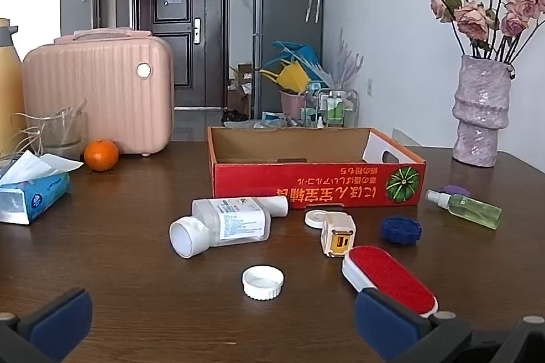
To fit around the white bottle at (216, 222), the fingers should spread 6 cm.
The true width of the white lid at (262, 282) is 4 cm.
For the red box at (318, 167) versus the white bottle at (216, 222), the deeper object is the red box.
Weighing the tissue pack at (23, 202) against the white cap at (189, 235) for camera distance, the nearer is the white cap.
